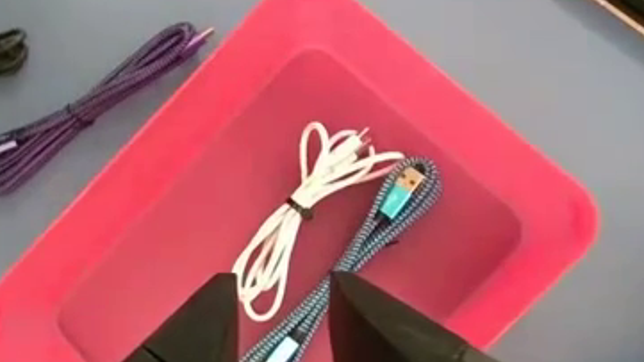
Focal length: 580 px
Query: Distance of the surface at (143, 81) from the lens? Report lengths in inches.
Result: 13.5 inches
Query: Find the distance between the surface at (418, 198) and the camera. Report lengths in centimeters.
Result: 31.5 centimeters
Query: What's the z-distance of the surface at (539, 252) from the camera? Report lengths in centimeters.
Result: 30.6 centimeters
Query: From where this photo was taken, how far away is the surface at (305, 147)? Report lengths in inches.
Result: 13.2 inches
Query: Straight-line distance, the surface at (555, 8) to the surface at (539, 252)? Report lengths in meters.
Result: 0.138 meters
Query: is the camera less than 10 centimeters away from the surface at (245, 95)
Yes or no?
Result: no
